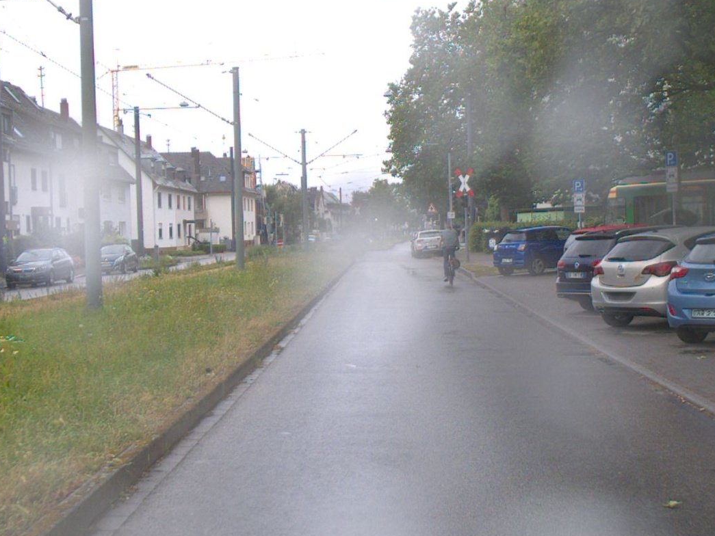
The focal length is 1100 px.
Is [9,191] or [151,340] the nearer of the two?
[151,340]

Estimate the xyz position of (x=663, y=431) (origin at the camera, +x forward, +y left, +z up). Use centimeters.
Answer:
(885, -243, -124)

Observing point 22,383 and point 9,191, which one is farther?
point 9,191

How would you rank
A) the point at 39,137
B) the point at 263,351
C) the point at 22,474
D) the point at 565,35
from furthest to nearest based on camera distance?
the point at 39,137 > the point at 565,35 > the point at 263,351 > the point at 22,474

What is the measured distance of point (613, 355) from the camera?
1432cm

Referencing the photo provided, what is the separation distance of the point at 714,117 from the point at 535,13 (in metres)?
17.7

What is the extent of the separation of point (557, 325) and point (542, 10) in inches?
500

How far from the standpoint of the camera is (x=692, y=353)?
534 inches

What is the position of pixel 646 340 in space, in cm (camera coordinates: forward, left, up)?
(1545, -403, -95)

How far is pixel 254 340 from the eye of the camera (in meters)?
14.8

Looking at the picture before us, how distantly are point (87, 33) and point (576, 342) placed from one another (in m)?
10.0

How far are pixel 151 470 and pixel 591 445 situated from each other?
3.21m

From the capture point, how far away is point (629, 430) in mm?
8948

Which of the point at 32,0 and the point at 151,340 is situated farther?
the point at 32,0

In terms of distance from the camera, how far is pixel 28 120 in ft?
235

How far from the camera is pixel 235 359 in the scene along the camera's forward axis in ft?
41.8

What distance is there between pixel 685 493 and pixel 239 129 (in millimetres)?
32465

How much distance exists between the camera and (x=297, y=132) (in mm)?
62215

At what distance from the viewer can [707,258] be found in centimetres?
1438

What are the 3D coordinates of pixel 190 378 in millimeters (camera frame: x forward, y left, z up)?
(10741, 1622, -1017)

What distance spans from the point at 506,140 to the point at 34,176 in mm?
28987

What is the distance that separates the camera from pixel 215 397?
33.4 ft

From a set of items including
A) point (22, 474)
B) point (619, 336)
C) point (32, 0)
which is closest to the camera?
point (22, 474)
